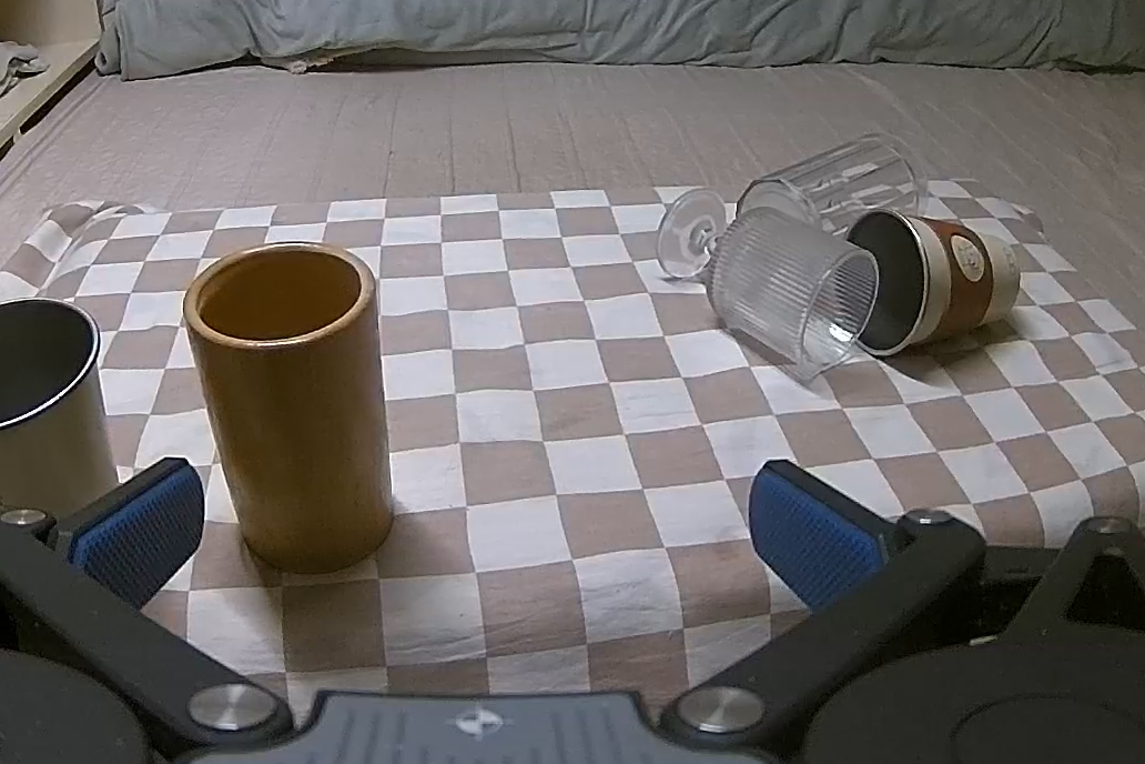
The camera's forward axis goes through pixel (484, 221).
> Can you work out the 3D position of the tan wooden cup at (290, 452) relative to the camera? Please use x right, y down, z forward and give the numbers in cm.
(-6.7, 6.5, 28.8)
